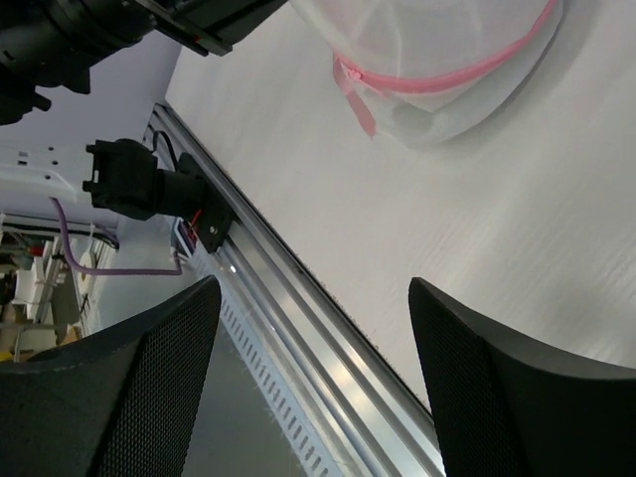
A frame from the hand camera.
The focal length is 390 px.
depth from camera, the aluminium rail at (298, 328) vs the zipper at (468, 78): farther
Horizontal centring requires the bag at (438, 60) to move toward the left.
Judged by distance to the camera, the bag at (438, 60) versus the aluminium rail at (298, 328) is closer.
